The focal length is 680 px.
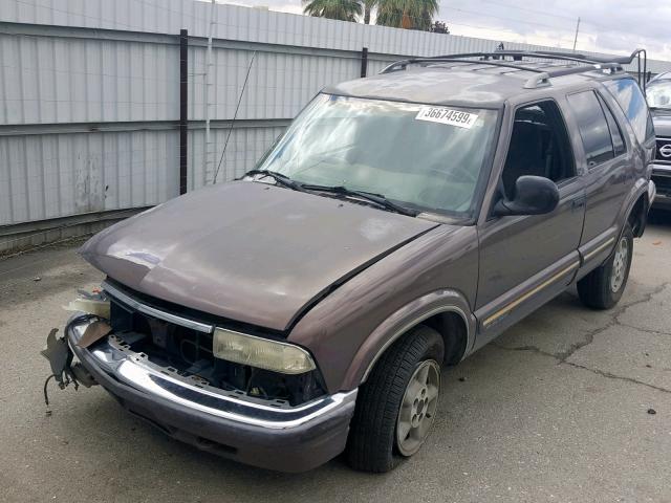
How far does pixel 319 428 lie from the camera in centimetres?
282

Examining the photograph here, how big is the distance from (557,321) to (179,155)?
4.71 meters

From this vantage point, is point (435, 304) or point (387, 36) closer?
point (435, 304)

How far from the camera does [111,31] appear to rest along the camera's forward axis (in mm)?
7004

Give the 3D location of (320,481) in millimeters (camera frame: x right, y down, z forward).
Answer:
(-75, 1137, 3342)

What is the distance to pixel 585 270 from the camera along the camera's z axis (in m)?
5.13

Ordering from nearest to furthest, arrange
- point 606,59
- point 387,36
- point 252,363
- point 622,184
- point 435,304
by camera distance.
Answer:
1. point 252,363
2. point 435,304
3. point 622,184
4. point 606,59
5. point 387,36

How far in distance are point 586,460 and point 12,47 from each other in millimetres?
5912

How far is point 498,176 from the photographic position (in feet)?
12.6

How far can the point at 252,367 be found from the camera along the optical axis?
2.91 metres

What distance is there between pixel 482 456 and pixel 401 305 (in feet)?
3.61

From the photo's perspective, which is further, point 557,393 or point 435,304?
point 557,393

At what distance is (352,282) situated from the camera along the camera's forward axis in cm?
301

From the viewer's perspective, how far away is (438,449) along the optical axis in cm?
370

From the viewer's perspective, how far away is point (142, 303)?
10.4 ft

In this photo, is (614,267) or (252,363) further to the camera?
(614,267)

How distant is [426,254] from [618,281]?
11.0 ft

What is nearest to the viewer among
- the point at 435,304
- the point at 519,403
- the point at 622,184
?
the point at 435,304

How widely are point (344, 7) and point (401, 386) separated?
33.6m

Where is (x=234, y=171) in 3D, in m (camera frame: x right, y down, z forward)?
(-1.32, -1.05, 8.84)

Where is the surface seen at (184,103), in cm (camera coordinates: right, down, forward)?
(-174, -170, 777)

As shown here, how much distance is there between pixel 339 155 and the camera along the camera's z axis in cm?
420

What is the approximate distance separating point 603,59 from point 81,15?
5043 millimetres
